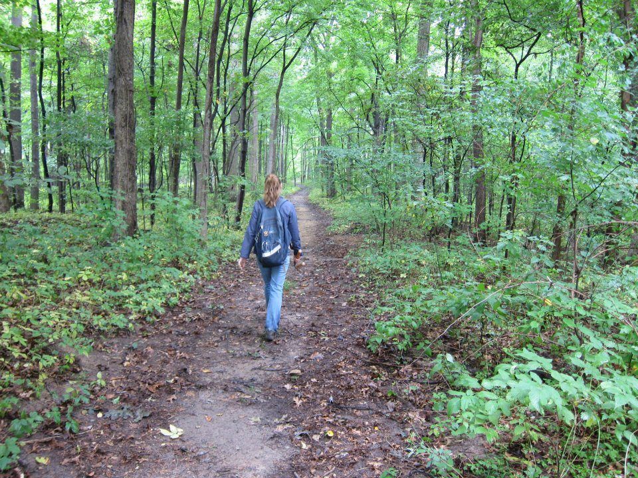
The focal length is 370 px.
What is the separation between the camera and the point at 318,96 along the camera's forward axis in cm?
2069

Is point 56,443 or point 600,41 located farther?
point 600,41

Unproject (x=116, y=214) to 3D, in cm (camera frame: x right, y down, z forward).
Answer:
(-404, -50, 744)

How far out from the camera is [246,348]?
5184 millimetres

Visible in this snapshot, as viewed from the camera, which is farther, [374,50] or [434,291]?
[374,50]

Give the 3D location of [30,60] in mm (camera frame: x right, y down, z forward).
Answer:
(-11668, -7210, 15047)

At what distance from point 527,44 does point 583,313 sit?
978cm

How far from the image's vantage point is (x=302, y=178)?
5966 centimetres

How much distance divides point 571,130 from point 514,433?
10.7ft

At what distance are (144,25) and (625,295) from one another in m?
19.0

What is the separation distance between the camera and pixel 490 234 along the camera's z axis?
1112 cm

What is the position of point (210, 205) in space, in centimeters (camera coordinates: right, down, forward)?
(-590, -182, 2023)

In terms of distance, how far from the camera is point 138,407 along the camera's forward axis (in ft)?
12.2

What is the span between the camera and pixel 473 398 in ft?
7.81

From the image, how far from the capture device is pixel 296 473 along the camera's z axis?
9.62 feet

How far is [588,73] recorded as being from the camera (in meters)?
4.46

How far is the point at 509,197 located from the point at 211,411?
710cm

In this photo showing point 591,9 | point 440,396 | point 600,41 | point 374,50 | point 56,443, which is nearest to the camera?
point 56,443

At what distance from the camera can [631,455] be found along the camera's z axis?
2764mm

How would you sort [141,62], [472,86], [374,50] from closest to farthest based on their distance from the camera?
[472,86] → [374,50] → [141,62]

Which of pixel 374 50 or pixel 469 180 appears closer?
pixel 469 180

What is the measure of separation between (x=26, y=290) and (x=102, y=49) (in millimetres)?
12216

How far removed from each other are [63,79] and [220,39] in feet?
22.0
